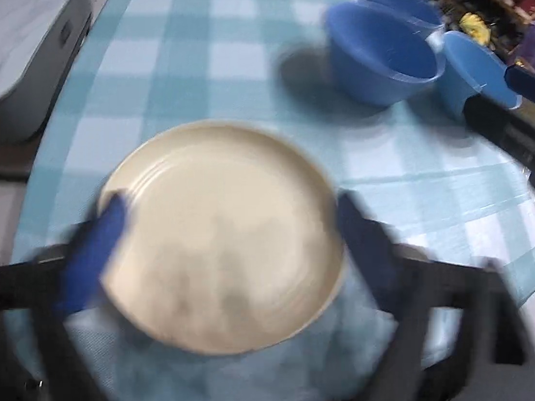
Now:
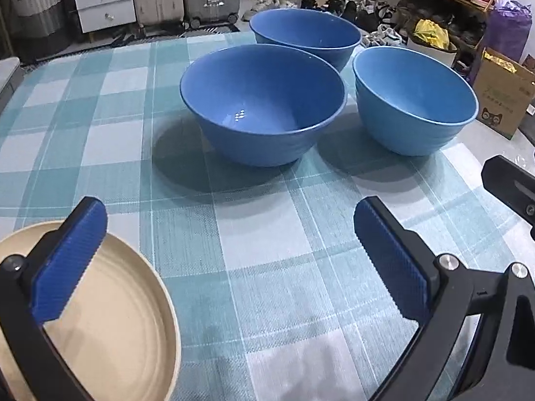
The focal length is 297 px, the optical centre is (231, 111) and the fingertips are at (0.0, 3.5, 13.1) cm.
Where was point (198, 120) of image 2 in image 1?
[334, 56]
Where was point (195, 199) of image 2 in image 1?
[319, 120]
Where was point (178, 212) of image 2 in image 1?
[308, 128]
